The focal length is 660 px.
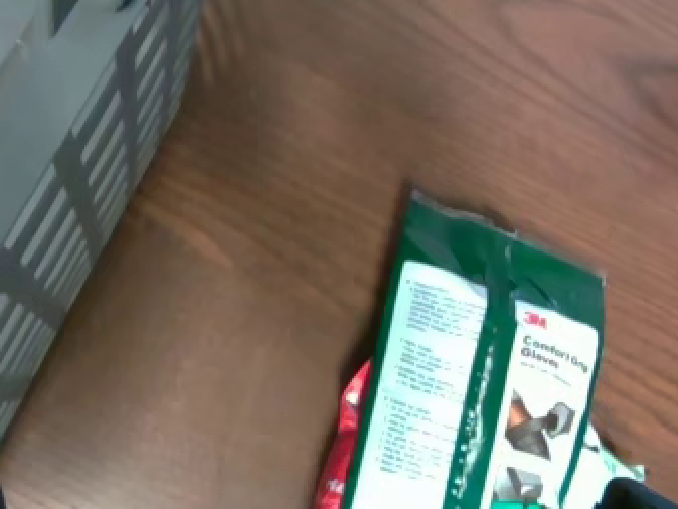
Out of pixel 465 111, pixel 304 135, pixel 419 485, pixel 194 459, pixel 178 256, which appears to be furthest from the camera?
pixel 465 111

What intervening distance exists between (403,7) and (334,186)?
142 millimetres

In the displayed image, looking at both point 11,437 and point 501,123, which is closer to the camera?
point 11,437

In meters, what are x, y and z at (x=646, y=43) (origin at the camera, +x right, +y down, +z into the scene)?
(0.225, -0.154, 0.500)

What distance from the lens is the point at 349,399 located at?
375mm

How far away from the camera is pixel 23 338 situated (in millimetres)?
255

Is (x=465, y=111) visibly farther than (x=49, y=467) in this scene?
Yes

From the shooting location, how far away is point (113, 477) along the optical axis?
0.35 meters

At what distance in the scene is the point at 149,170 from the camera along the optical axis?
1.292 ft

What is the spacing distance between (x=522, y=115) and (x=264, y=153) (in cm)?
18.2

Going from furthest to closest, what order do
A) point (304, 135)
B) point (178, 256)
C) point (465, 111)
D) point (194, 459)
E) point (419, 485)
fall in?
1. point (465, 111)
2. point (304, 135)
3. point (178, 256)
4. point (194, 459)
5. point (419, 485)

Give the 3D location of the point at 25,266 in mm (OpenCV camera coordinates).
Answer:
(-103, 4, 207)

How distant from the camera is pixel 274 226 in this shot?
0.40 metres

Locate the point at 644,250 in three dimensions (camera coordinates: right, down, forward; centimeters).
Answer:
(20.7, -0.2, 45.8)

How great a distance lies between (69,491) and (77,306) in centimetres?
10.2

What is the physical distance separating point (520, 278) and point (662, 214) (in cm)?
14.7

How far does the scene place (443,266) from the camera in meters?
0.38

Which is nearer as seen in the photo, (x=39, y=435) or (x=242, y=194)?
(x=39, y=435)

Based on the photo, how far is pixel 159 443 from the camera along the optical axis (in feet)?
1.17

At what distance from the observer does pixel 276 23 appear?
1.431 feet

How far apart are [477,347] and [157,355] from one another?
0.18 meters

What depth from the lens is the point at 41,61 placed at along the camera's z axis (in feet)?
0.62

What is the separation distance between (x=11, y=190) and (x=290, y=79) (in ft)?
0.90
